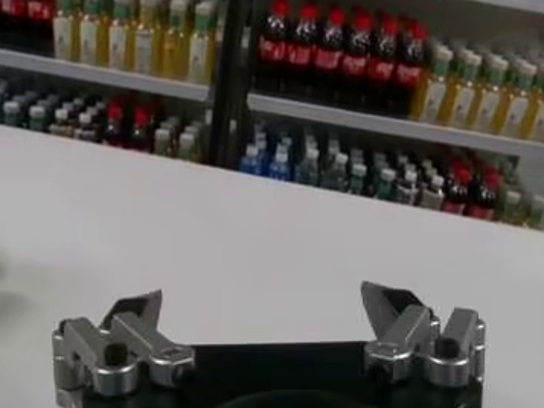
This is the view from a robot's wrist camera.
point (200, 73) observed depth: 1.32 m.
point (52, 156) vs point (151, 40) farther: Point (151, 40).
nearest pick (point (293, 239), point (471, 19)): Point (293, 239).
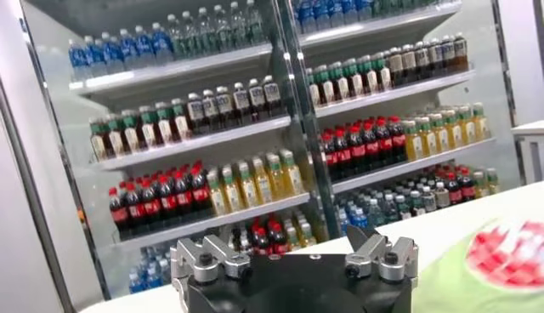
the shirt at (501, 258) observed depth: 0.30 m.
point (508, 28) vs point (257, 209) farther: Point (508, 28).
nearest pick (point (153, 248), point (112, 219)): Point (112, 219).
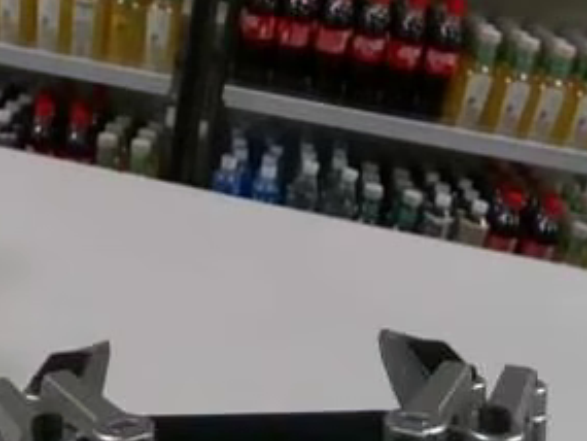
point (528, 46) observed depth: 1.31 m.
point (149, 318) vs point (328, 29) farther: Point (328, 29).
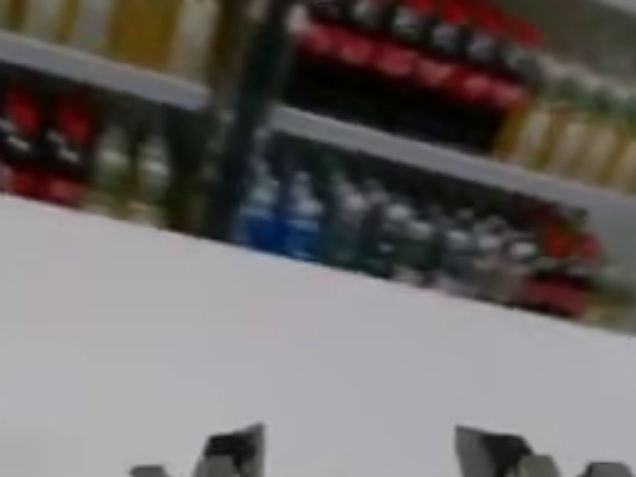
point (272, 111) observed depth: 1.21 m.
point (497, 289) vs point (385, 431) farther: Point (497, 289).
